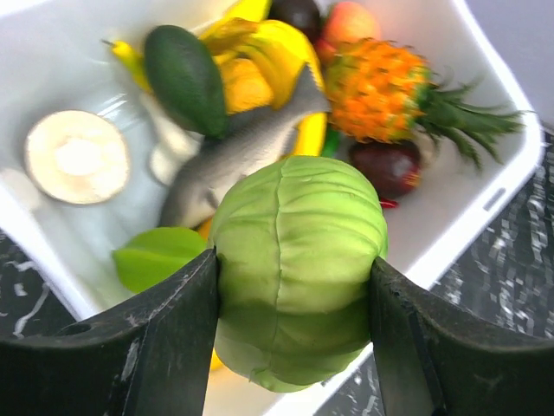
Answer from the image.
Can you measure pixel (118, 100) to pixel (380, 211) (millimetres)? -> I'd say 299mm.
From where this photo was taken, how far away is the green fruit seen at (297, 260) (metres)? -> About 0.120m.
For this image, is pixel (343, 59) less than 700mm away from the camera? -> Yes.
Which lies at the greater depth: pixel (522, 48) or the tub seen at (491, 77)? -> Pixel (522, 48) lies farther out.
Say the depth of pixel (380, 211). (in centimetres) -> That's 13.9cm.
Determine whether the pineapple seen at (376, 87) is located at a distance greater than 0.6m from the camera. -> No.
